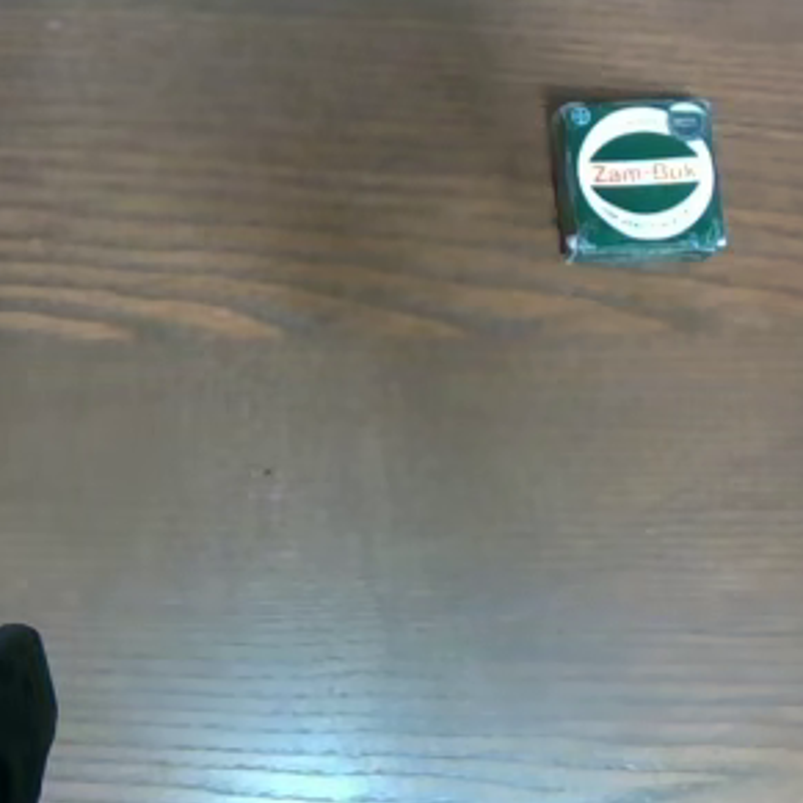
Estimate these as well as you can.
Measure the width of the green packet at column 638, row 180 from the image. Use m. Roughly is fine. roughly 0.06 meters
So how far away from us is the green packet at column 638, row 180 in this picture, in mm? The depth is 361 millimeters.
